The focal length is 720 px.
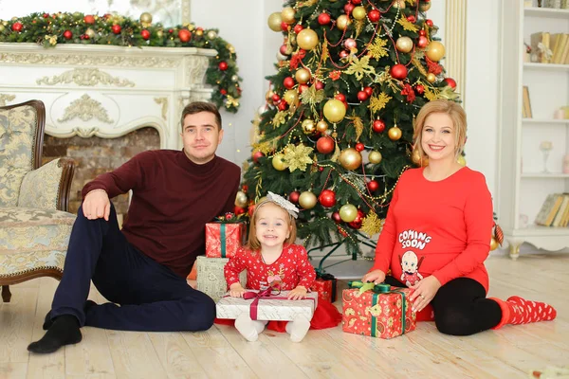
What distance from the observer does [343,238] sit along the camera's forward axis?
11.5 ft

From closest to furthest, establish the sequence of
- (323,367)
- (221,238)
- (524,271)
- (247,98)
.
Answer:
(323,367) < (221,238) < (524,271) < (247,98)

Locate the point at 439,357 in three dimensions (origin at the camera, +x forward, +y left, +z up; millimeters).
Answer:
(2438, -522, -566)

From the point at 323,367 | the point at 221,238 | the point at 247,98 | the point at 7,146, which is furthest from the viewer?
the point at 247,98

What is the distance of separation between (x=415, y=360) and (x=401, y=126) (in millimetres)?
1421

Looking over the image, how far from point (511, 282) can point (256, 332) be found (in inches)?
77.2

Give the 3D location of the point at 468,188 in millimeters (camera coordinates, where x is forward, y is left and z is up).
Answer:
(2852, -722, 6)

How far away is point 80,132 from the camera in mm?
5172

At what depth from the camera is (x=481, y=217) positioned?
2822mm

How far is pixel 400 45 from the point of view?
11.3ft

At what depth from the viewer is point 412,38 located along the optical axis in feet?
11.6

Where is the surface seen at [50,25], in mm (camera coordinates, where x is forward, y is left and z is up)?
(4910, 1585, 1115)

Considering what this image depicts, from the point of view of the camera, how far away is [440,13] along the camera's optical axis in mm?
4934

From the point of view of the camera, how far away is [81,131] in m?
5.17

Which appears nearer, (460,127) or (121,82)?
(460,127)

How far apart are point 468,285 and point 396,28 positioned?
136 cm

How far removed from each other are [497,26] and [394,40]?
75.1 inches

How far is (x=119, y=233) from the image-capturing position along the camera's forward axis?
8.92ft

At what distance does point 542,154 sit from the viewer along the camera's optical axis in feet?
17.4

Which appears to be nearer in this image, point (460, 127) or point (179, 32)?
point (460, 127)

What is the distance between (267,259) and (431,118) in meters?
0.87

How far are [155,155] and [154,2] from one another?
2.74m

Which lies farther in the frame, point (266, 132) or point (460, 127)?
point (266, 132)
